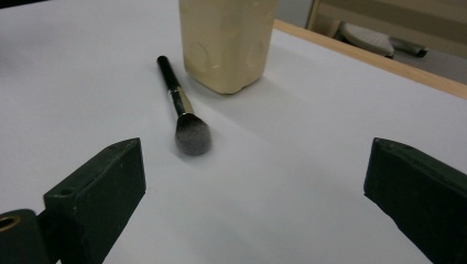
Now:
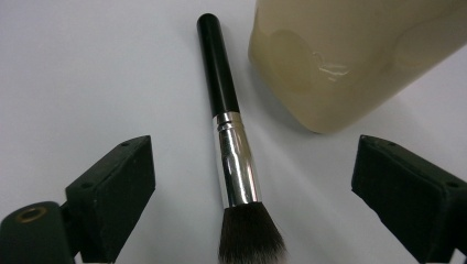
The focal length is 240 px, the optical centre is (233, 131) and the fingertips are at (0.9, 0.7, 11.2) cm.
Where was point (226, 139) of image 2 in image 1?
[175, 94]
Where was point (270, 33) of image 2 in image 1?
[189, 46]
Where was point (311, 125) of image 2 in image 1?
[221, 90]
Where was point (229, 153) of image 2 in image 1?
[177, 97]
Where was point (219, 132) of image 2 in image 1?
[171, 94]
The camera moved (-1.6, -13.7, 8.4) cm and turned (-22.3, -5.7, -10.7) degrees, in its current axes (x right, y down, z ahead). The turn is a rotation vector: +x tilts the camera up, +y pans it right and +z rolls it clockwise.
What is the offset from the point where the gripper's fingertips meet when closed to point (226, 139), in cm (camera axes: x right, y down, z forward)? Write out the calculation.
In image 1: (175, 94)
Lens distortion: small
Without the rotation = (175, 94) rotated by (22.3, 5.7, 10.7) degrees = (211, -21)
Parallax in y = -21 − 139 = -160 px
Pixels from centre = -21 − 131 = -152 px
Depth = (focal length × move down − pixels from centre × move ahead) ÷ parallax = (240 × (-13.7) − (-152) × 8.4) ÷ (-160) = (-3288 − (-1276.8)) ÷ (-160) = -2011.2 ÷ (-160) = 12.6 cm
Right of the camera = (x − centre x) × depth ÷ focal length = (226 − 233) × 12.6 ÷ 240 = -0.4 cm
Down from the camera = (y − centre y) × depth ÷ focal length = (139 − 131) × 12.6 ÷ 240 = 0.4 cm
Offset = (right, down, depth) − fingertips = (-0.4, 0.4, 12.6) − (0.9, 0.7, 11.2) = (-1.3, -0.3, 1.4) cm
If I closed now, would that point be between the fingertips? maybe
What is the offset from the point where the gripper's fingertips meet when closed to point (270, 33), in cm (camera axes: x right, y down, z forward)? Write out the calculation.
In image 1: (189, 46)
Lens distortion: small
Without the rotation = (189, 46) rotated by (22.3, 5.7, 10.7) degrees = (236, -88)
Parallax in y = -88 − 33 = -121 px
Pixels from centre = -88 − 131 = -219 px
Depth = (focal length × move down − pixels from centre × move ahead) ÷ parallax = (240 × (-13.7) − (-219) × 8.4) ÷ (-121) = (-3288 − (-1839.6)) ÷ (-121) = -1448.4 ÷ (-121) = 12.0 cm
Right of the camera = (x − centre x) × depth ÷ focal length = (270 − 233) × 12.0 ÷ 240 = 1.9 cm
Down from the camera = (y − centre y) × depth ÷ focal length = (33 − 131) × 12.0 ÷ 240 = -4.9 cm
Offset = (right, down, depth) − fingertips = (1.9, -4.9, 12.0) − (0.9, 0.7, 11.2) = (1.0, -5.6, 0.8) cm
If I closed now, would that point be between the fingertips? no
